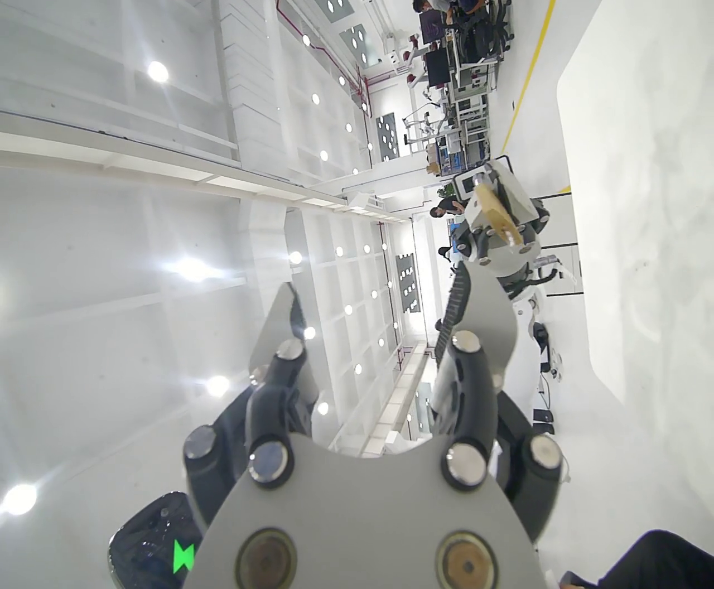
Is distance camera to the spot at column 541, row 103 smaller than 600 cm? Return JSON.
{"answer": true}
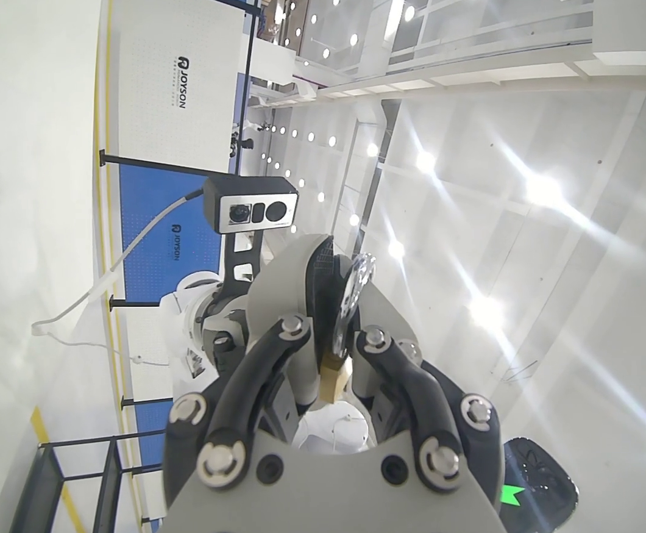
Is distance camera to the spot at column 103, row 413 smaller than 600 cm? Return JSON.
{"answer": true}
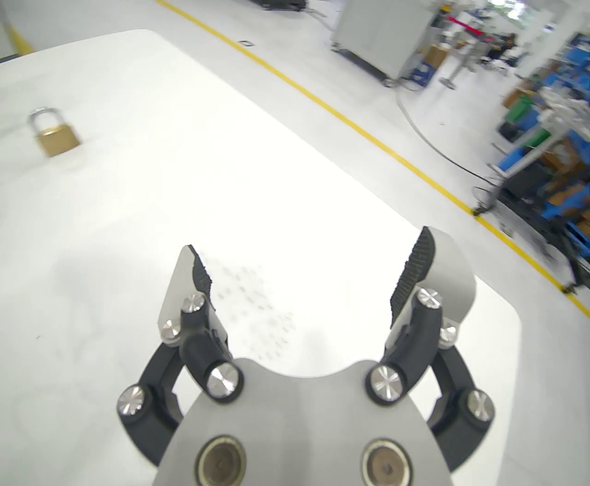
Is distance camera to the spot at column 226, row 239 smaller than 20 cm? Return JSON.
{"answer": false}
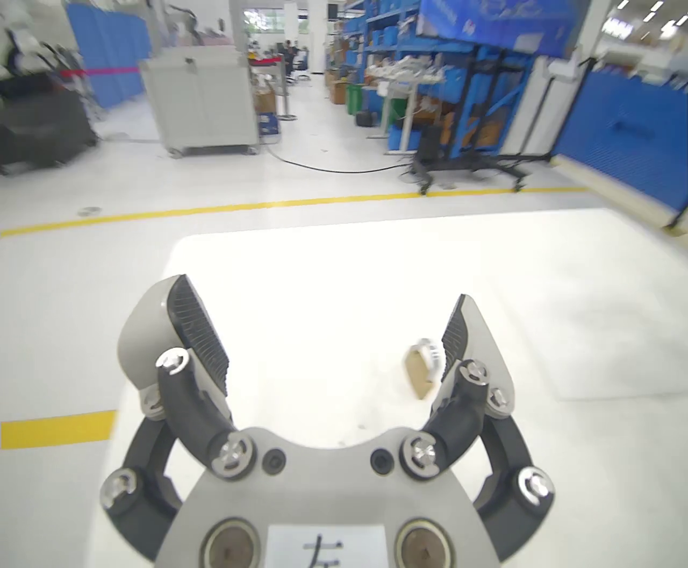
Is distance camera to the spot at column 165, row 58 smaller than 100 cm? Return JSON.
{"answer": false}
